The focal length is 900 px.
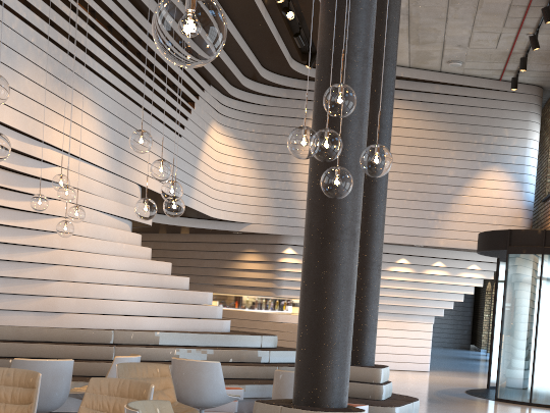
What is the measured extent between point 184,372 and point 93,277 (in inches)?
97.8

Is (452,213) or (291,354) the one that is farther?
(452,213)

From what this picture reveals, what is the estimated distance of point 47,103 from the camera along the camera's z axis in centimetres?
975

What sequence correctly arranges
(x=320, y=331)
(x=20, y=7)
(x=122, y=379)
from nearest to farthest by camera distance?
1. (x=320, y=331)
2. (x=122, y=379)
3. (x=20, y=7)

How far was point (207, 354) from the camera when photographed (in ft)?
36.4

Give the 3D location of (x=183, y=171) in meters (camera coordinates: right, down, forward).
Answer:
(-1.52, -0.56, 15.27)

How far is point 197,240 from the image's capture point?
1990cm

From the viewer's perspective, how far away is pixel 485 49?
16.8 meters

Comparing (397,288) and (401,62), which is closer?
(401,62)

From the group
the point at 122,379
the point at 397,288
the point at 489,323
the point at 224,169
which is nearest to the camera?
the point at 122,379

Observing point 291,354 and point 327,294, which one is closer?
point 327,294

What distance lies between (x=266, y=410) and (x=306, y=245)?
1131mm

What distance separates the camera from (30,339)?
1003 centimetres

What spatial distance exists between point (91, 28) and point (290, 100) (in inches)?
311

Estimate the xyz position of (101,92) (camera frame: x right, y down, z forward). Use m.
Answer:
(-2.11, -1.36, 11.33)

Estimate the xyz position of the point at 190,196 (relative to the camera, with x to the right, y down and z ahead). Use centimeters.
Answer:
(-145, -16, 1580)

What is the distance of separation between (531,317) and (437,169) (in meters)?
5.25

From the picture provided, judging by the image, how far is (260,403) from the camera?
588 cm

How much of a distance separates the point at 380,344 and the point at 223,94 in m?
6.37

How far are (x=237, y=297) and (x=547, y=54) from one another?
808cm

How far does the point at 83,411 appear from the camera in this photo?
245 inches

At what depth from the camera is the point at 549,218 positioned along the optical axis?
1821 centimetres

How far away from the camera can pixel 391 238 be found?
18.4 meters
